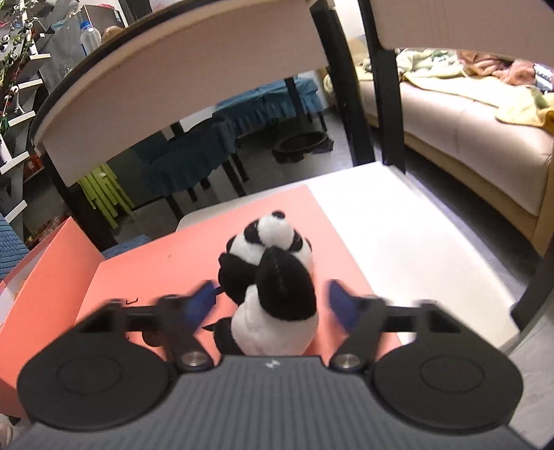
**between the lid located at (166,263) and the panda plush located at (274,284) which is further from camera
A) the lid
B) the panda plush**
A

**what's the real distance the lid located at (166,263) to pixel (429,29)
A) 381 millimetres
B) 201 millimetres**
A

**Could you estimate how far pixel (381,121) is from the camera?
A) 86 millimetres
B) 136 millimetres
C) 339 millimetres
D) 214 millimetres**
C

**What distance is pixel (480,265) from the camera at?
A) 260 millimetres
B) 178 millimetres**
B

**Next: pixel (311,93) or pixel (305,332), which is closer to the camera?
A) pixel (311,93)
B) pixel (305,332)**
B

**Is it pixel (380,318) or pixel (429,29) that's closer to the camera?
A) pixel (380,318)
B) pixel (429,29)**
A

